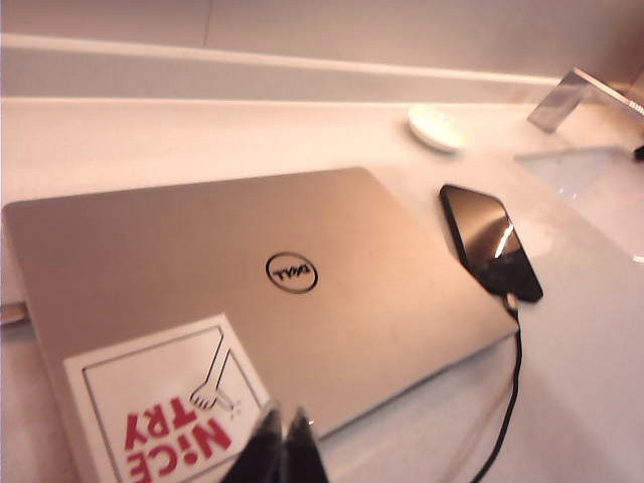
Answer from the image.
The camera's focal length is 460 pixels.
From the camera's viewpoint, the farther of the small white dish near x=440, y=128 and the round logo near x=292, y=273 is the small white dish.
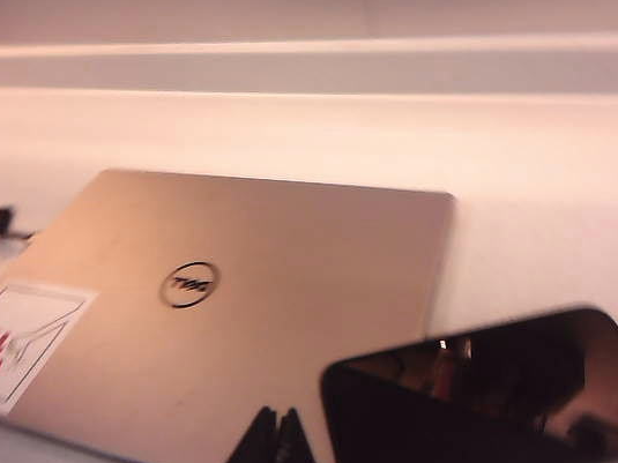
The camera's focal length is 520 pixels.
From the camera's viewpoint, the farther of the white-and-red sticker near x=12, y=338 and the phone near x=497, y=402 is the white-and-red sticker.
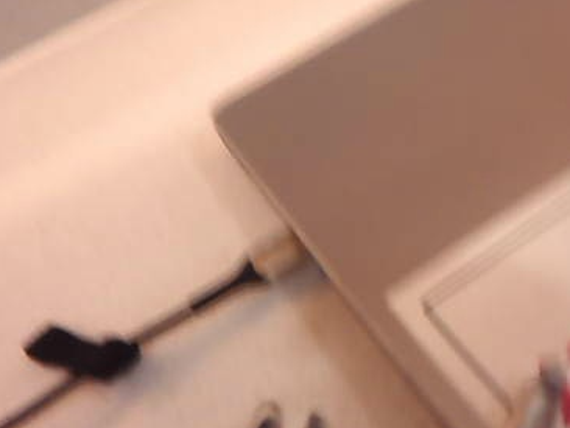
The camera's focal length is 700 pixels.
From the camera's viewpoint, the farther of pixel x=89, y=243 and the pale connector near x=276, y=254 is pixel x=89, y=243.
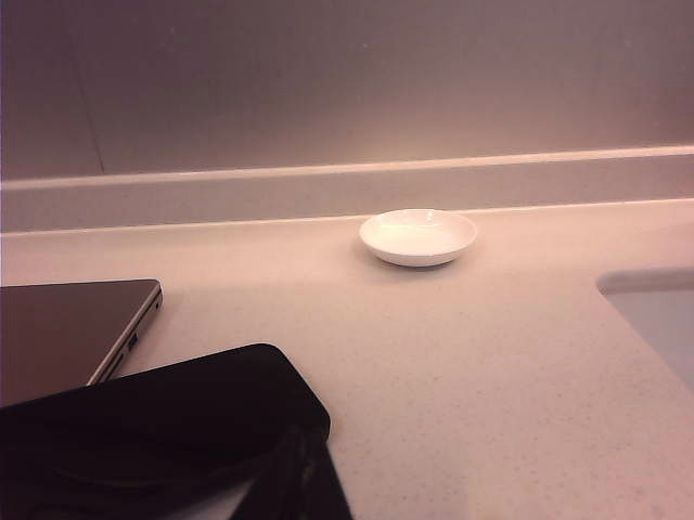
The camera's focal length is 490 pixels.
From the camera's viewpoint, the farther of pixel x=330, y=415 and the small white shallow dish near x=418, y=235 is the small white shallow dish near x=418, y=235.
